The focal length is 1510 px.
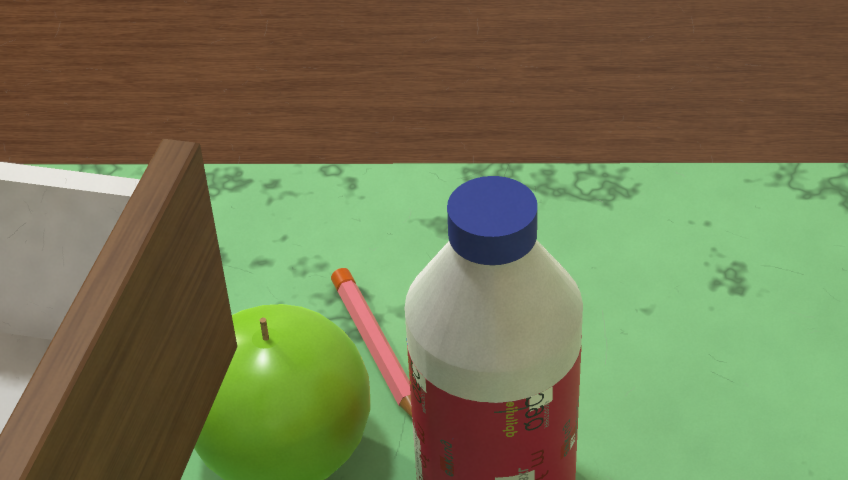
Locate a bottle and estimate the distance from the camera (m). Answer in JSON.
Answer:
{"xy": [494, 345], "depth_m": 0.509}

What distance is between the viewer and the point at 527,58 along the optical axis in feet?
7.728

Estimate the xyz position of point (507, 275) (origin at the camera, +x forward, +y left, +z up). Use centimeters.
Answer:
(50.4, -2.8, -1.2)

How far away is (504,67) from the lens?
92.18 inches

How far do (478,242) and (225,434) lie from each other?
142mm

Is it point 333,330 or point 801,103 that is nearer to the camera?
point 333,330

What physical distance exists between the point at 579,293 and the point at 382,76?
5.991ft

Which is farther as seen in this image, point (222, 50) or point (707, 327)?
point (222, 50)

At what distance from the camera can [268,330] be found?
0.583 metres

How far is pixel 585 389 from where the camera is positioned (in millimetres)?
647

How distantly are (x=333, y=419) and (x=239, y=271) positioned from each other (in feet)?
0.496

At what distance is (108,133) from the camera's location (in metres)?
2.263

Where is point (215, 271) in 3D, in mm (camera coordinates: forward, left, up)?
(484, 67, -10)

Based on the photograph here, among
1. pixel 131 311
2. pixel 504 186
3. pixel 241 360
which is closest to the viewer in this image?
pixel 131 311

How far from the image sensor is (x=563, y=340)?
20.40 inches

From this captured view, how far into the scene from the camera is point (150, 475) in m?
0.450

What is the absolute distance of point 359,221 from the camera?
0.730 metres

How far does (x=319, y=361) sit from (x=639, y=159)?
1.638 meters
